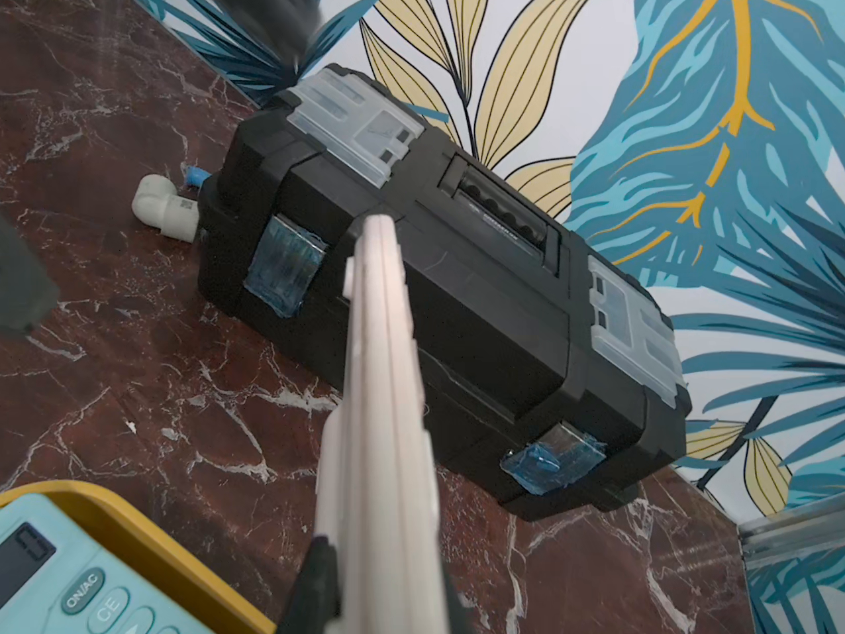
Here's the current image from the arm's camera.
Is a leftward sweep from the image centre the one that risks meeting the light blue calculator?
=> yes
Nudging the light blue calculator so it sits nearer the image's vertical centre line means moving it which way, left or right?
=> right
